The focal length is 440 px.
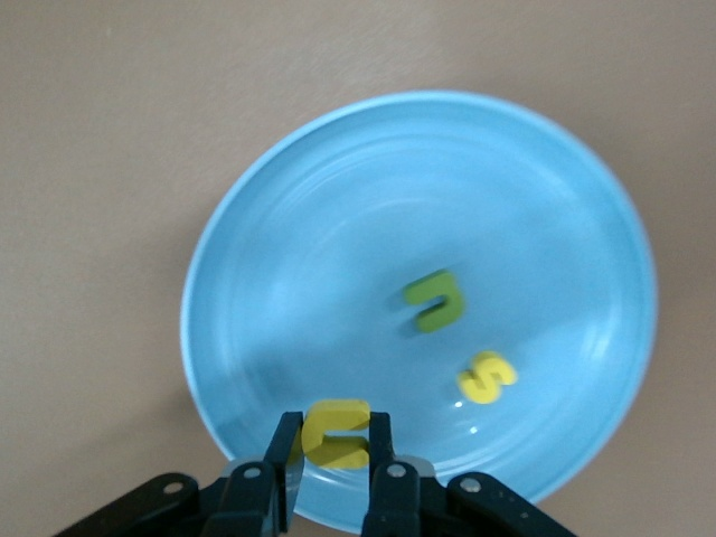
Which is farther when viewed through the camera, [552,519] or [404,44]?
[404,44]

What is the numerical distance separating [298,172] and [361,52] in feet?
0.184

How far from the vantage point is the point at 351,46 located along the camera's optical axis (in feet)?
0.574

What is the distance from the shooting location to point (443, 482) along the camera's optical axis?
8.20 inches

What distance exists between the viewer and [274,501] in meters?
0.116

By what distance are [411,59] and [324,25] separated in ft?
0.122

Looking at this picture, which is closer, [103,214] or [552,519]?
[552,519]

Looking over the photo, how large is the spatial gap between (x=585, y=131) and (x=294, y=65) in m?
0.128

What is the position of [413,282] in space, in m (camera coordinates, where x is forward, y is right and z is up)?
(0.194, 0.023, -0.004)

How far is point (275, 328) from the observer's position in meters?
0.193

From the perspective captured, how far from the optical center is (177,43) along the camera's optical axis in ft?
0.558

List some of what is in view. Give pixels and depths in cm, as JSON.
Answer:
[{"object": "yellow arch", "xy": [335, 431], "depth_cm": 14.8}]

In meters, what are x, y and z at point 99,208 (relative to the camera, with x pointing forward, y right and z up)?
(0.182, -0.111, 0.028)

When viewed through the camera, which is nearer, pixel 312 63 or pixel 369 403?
pixel 312 63

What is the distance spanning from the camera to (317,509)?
197 mm

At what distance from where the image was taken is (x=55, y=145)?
176 mm

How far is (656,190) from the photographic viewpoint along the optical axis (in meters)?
0.198

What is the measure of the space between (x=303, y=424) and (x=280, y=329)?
0.057m
